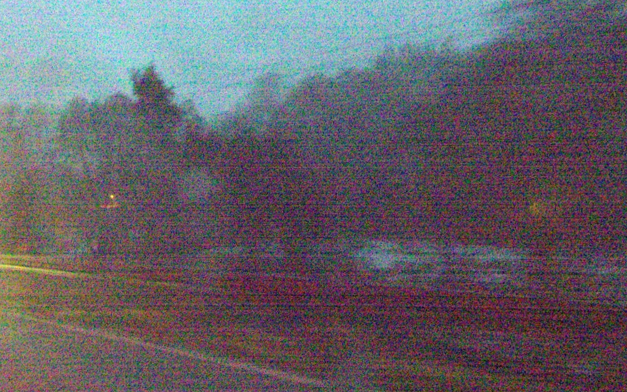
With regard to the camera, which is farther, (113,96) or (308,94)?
(113,96)

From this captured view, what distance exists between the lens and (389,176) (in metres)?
37.5

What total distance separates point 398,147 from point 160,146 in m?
32.8

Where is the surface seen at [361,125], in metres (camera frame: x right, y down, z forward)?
(3.50, -5.18, 44.21)

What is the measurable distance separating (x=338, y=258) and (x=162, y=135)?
37.0 m

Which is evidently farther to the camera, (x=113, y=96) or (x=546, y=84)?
(x=113, y=96)

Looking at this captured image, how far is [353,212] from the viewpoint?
38.1m

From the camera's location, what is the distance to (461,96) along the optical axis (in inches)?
1231

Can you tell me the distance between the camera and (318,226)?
116 feet

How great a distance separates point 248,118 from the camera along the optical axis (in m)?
42.8

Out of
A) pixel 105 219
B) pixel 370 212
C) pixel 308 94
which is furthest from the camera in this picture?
pixel 105 219

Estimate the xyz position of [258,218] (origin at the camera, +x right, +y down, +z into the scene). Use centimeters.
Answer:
(-523, 212, 5377)

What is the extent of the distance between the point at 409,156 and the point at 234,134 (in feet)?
42.1

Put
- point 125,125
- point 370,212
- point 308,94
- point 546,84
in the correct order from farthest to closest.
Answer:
point 125,125 → point 308,94 → point 370,212 → point 546,84

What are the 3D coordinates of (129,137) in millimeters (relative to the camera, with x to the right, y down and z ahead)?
(-23771, -7430, 71735)

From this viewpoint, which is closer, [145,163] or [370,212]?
[370,212]

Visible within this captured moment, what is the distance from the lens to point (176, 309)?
127 feet

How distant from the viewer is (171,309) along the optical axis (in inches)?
1464

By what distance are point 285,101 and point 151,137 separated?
25.1 m

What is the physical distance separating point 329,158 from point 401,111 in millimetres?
6191

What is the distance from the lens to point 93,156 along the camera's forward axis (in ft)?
223

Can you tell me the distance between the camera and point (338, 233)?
34.8 meters

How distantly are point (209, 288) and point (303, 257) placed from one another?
57.1ft
